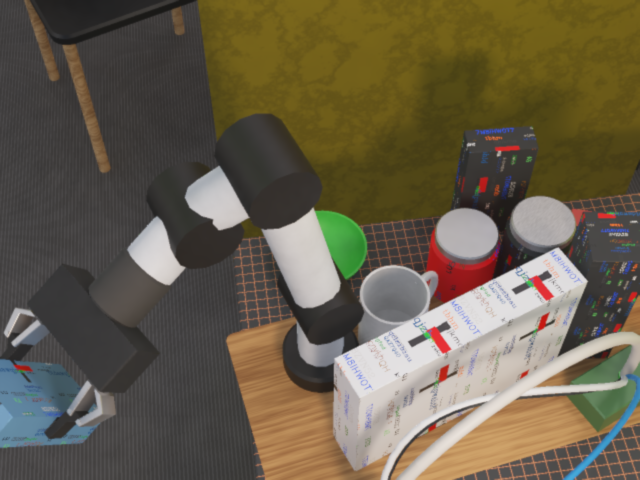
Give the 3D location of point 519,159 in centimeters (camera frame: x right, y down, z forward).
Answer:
(25.5, -10.3, 121.5)

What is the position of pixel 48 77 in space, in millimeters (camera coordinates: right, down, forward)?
(-755, -452, 2642)

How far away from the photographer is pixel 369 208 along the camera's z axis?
1.868m

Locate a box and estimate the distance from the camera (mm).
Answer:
[453,355], 1023 mm

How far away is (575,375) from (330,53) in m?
0.645

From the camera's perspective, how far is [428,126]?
1698 millimetres

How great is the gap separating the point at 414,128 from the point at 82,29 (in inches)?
32.62

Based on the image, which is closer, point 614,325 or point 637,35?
point 614,325

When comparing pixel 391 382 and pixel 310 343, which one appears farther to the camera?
pixel 310 343

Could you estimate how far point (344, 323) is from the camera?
43.01 inches

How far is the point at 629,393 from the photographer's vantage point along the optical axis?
45.33 inches

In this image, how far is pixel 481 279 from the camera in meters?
1.223

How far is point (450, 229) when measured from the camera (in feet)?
3.966

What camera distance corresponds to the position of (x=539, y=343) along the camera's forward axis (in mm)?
1133

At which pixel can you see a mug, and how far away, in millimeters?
(393,299), 1246 millimeters

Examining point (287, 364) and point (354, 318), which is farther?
point (287, 364)

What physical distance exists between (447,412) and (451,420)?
0.691ft

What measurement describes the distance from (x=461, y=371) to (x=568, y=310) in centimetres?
14.8

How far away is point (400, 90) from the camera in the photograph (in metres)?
1.614
